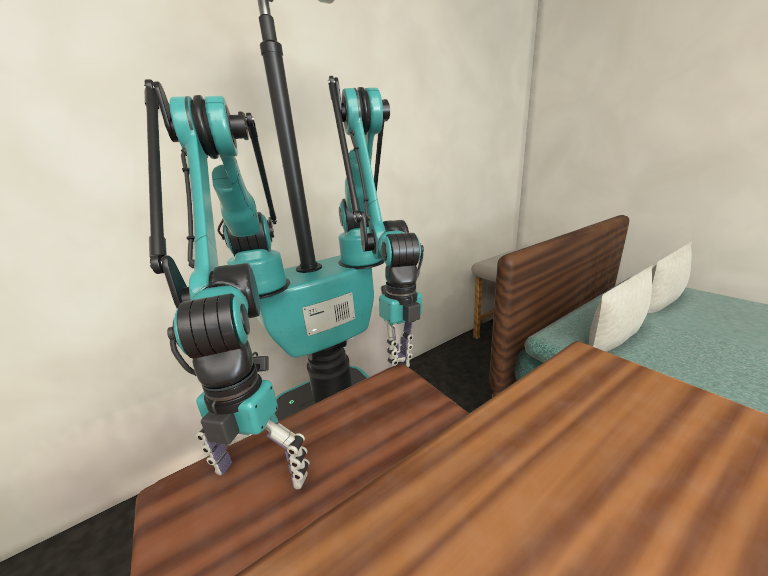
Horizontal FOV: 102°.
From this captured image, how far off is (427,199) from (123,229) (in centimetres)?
132.6

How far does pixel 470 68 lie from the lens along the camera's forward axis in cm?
162.7

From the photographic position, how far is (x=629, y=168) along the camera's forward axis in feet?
5.347

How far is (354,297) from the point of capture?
106.3cm

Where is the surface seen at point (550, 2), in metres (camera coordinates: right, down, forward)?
(0.921, -1.579, 1.718)

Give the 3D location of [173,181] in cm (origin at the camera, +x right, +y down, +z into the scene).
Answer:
(-71.8, -36.3, 105.9)

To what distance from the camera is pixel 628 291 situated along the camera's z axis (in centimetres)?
102.2

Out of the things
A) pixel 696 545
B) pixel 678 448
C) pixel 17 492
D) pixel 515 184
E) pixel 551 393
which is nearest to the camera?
pixel 696 545

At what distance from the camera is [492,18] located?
1.618 metres

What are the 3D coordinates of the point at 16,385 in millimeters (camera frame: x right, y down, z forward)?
(-1158, 307, 978)

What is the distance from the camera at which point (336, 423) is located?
54.6 centimetres

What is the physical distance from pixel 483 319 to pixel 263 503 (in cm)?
211.3

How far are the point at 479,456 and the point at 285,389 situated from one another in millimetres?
1272

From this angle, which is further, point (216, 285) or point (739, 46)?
point (739, 46)

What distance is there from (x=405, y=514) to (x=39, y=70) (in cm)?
136.0

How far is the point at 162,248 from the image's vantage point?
412mm

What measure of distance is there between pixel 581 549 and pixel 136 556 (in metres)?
0.521

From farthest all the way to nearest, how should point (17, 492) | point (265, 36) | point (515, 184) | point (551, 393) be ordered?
point (515, 184) > point (17, 492) > point (265, 36) > point (551, 393)

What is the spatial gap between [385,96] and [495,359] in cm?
125.1

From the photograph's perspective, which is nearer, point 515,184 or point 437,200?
point 437,200

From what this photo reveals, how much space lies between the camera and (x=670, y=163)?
1495 millimetres

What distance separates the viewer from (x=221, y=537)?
389 millimetres

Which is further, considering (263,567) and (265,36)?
(265,36)
